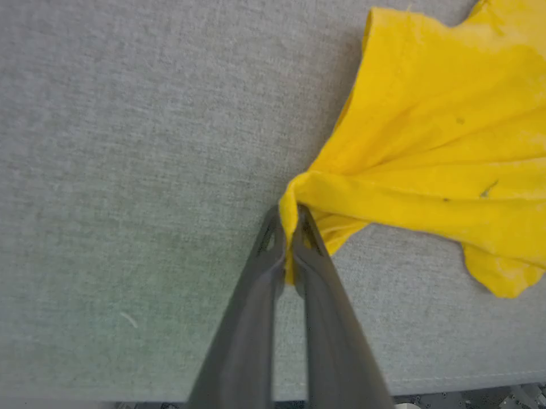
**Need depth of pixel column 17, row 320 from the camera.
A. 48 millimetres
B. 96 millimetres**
B.

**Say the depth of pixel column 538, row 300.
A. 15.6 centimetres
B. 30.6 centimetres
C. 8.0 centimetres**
A.

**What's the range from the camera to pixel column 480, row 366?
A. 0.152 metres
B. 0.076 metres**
A.

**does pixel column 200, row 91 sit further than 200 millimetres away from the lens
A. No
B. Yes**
A.

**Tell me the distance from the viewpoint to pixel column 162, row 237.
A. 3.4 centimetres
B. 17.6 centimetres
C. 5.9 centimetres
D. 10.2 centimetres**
D.

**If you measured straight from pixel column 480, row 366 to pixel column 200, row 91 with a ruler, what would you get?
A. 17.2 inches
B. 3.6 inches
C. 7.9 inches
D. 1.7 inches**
C.

